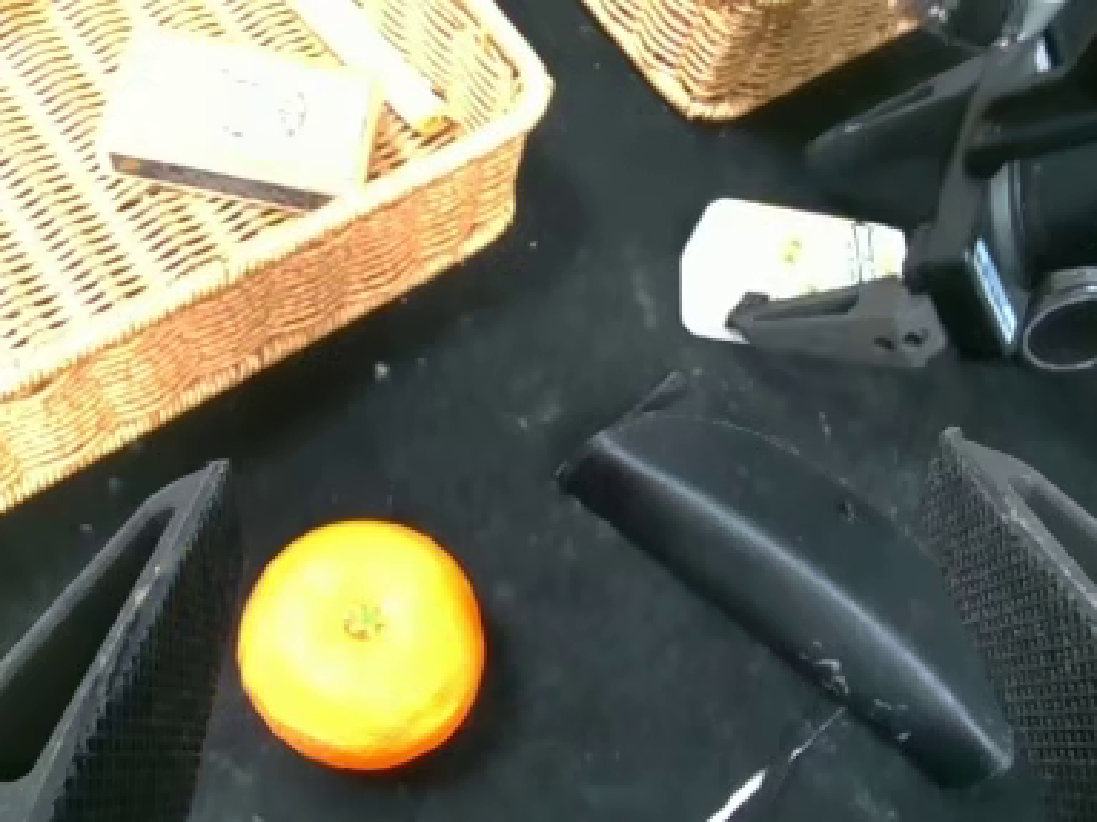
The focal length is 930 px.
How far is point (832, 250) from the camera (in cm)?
35.6
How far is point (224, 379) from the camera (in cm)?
33.1
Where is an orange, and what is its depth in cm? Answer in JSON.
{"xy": [359, 620], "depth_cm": 26.3}
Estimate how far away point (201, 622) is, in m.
0.107
